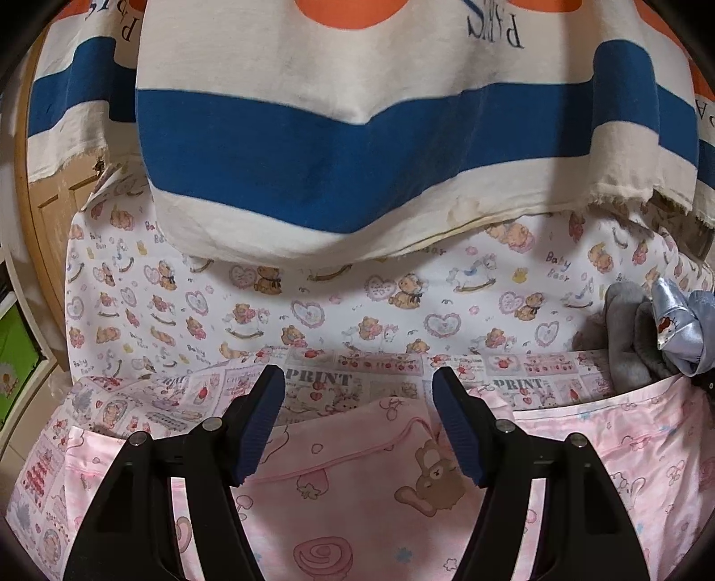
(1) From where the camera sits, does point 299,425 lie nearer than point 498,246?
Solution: yep
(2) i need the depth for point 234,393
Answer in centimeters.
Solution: It's roughly 19.7 centimetres from the lens.
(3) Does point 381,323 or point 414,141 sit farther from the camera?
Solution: Looks like point 381,323.
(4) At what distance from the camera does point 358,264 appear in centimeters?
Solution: The camera is 22.7 centimetres from point 358,264.
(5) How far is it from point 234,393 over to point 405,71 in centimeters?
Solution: 24.1 centimetres or so.
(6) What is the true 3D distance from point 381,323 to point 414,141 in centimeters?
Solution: approx 17.5 centimetres
